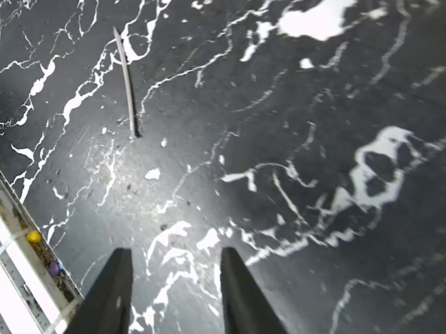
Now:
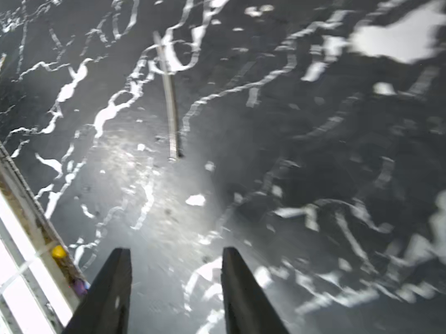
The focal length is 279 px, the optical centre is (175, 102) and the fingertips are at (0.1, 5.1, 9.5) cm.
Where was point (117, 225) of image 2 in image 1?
[85, 203]
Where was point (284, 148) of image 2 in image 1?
[227, 121]
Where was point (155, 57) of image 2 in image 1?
[115, 50]
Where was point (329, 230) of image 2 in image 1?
[266, 190]
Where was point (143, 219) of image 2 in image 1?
[107, 195]
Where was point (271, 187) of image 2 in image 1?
[217, 157]
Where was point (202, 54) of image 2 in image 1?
[155, 44]
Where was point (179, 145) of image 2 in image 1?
[136, 126]
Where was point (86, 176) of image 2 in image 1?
[56, 161]
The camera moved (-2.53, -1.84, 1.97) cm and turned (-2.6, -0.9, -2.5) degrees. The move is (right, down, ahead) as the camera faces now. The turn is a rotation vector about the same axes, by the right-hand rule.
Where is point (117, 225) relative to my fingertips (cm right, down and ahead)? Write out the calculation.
In image 1: (85, 203)
Lens distortion: small
Corrected for the turn = (85, 203) rotated by (2.6, 0.9, 2.5) degrees = (87, 185)
Disparity in y = 185 - 225 = -40 px
Pixels from centre = 185 - 102 = 83 px
Depth = (focal length · move down - pixels from centre · move ahead) / disparity = (279 · (-1.84) - 83 · 1.97) / (-40) = (-513.36 - 163.51) / (-40) = -676.87 / (-40) = 16.9 cm
Right of the camera ≈ -3.5 cm
Down from the camera ≈ 6.9 cm
From the fingertips = (right, down, depth) - fingertips = (-3.5, 6.9, 16.9) - (0.1, 5.1, 9.5) = (-3.6, 1.8, 7.4) cm
Would closing now pinch that exact spot? no
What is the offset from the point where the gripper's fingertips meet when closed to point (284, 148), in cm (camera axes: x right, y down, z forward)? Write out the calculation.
In image 1: (227, 121)
Lens distortion: small
Corrected for the turn = (227, 121) rotated by (2.6, 0.9, 2.5) degrees = (231, 111)
Disparity in x = 231 - 284 = -53 px
Pixels from centre = 231 - 175 = 56 px
Depth = (focal length · move right - pixels from centre · move ahead) / disparity = (279 · (-2.53) - 56 · 1.97) / (-53) = (-705.87 - 110.32) / (-53) = -816.19 / (-53) = 15.4 cm
Right of the camera ≈ 6.0 cm
Down from the camera ≈ 2.3 cm
From the fingertips = (right, down, depth) - fingertips = (6.0, 2.3, 15.4) - (0.1, 5.1, 9.5) = (5.9, -2.8, 5.9) cm
Would closing now pinch that exact spot? no
